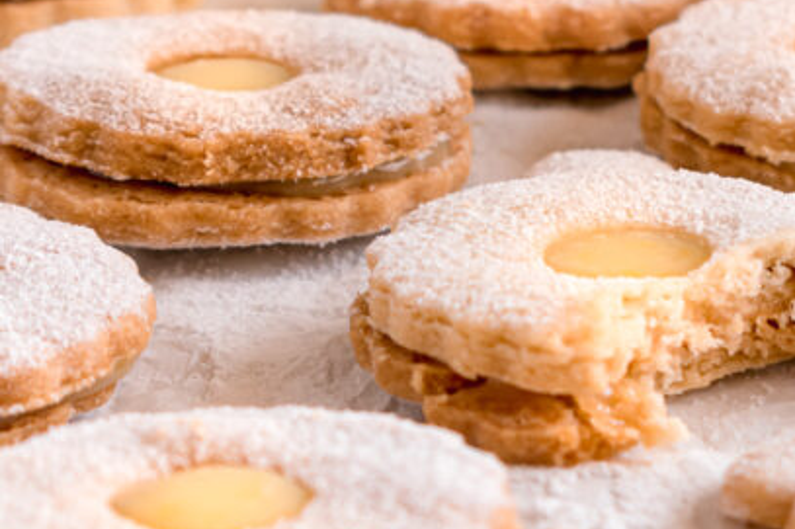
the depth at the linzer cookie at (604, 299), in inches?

About 16.7 in.

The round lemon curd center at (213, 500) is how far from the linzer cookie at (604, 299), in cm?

About 5.6 cm.

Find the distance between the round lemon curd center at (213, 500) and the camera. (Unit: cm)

About 38.7 cm.

